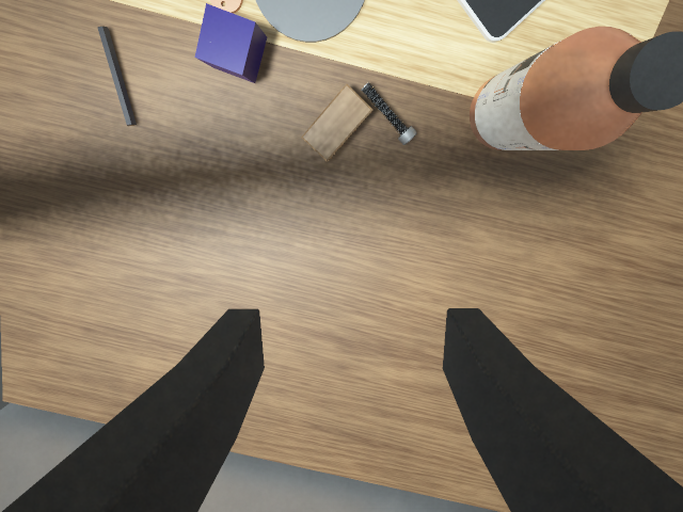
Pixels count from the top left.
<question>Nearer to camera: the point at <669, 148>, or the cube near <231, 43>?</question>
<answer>The cube near <231, 43> is closer.</answer>
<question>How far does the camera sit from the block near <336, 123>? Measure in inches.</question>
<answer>Its depth is about 11.9 inches.</answer>
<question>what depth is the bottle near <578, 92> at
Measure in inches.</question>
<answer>Estimated at 7.2 inches.</answer>
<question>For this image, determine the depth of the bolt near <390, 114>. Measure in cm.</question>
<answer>It's roughly 31.0 centimetres from the lens.</answer>
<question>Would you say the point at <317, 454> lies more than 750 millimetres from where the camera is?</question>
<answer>No.</answer>
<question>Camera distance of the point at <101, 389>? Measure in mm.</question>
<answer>It's roughly 411 millimetres from the lens.</answer>
